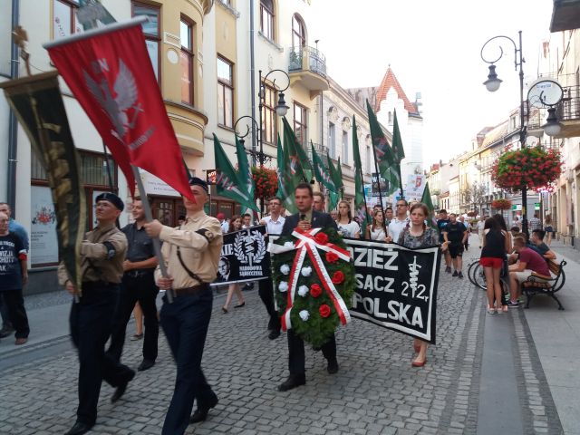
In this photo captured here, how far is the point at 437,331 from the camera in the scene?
709 centimetres

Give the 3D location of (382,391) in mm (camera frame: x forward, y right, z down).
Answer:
(4711, 858, 1602)

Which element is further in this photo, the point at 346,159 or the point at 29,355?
the point at 346,159

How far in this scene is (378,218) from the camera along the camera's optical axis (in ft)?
42.1

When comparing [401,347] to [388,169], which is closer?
[401,347]

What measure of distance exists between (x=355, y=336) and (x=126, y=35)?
4954mm

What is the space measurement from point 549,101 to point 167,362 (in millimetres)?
13577

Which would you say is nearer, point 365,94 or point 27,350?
point 27,350

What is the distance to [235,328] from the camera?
294 inches

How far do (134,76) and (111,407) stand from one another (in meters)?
2.86

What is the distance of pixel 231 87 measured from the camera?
65.1 ft

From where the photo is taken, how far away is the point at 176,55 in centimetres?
1455

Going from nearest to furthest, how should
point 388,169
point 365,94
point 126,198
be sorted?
point 388,169
point 126,198
point 365,94

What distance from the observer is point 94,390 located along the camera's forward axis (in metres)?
3.91

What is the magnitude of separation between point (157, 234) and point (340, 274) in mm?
2091

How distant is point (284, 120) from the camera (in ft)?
31.7

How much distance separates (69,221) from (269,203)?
15.6 feet

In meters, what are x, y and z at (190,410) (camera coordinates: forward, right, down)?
(3.57, -0.69, 1.35)

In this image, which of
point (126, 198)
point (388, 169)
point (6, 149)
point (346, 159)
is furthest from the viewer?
point (346, 159)

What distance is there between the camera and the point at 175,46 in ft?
47.6

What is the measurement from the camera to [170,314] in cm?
377

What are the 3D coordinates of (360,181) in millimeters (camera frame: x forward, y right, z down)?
(9375, 1290, -658)

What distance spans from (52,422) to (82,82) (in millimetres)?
2738
